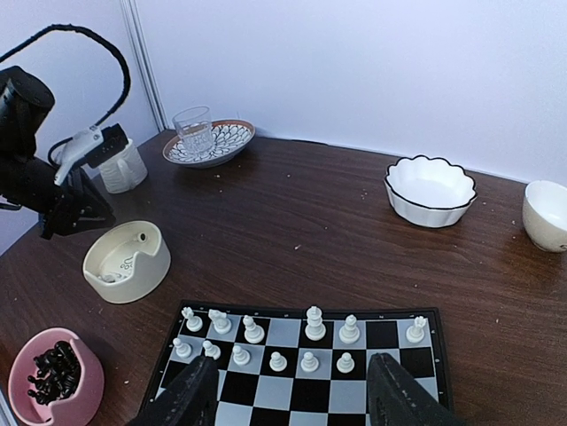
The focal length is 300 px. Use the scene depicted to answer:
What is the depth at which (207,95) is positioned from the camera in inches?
28.42

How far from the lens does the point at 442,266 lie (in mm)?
334

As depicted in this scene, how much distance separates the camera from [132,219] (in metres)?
0.489

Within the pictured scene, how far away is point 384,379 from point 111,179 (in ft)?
2.024

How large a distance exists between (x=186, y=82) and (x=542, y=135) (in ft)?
2.736

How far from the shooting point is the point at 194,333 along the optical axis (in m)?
0.286

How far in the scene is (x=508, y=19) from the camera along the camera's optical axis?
0.328m

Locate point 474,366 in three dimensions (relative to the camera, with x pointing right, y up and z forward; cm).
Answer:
(18.3, -15.3, 22.8)

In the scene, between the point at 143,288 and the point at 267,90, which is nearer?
the point at 143,288

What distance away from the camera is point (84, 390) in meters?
0.213

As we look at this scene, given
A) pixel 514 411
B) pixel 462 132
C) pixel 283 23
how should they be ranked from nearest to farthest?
pixel 514 411 → pixel 462 132 → pixel 283 23

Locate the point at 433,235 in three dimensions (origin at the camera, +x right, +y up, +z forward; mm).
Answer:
(198, -34, 376)

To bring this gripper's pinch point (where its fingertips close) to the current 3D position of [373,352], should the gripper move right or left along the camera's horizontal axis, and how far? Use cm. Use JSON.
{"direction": "right", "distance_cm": 7.7}

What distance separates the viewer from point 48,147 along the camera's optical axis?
56.7cm

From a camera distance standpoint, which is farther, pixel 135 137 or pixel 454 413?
pixel 135 137

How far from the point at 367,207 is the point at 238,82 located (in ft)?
1.427

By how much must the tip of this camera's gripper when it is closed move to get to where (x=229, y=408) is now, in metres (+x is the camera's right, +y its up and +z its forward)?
(-0.052, -0.118, 0.128)

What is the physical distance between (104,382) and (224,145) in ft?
1.726

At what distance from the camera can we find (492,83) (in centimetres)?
40.6

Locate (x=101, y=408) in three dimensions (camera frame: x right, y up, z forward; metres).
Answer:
(-0.198, -0.210, 0.228)

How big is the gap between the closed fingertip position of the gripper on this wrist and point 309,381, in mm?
173

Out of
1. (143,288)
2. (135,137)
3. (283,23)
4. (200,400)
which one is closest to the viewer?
(200,400)

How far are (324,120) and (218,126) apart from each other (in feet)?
0.853

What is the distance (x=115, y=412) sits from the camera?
227 millimetres

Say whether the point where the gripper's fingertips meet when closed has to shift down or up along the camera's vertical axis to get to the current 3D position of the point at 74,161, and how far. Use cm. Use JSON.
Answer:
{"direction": "up", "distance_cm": 10.7}

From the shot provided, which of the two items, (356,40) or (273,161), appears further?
(273,161)

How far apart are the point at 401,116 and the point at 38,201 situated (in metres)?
0.588
